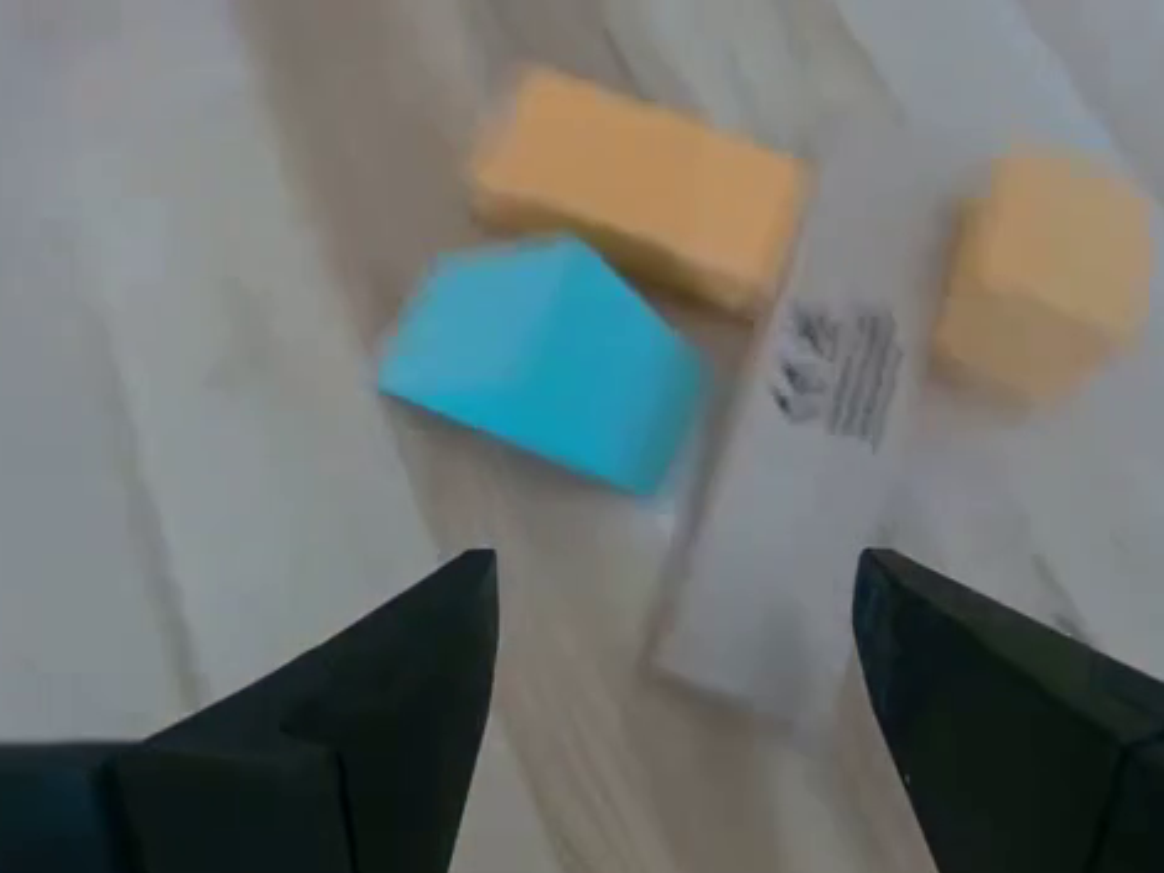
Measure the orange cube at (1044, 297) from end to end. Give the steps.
True size ≈ 4.3 cm
Opposite edges: (1024, 396), (1074, 158)
Size in pixels = √((1074 − 1024)² + (396 − 158)²) = 243 px
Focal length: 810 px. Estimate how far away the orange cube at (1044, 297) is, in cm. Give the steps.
Depth = focal length × true size ÷ size in pixels = 810 × 4.3 ÷ 243 = 14.3 cm
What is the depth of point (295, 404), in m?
0.149
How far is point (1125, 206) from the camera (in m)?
0.139
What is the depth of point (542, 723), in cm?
13.4
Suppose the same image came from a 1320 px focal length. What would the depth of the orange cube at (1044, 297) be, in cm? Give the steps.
Depth = focal length × true size ÷ size in pixels = 1320 × 4.3 ÷ 243 = 23.4 cm
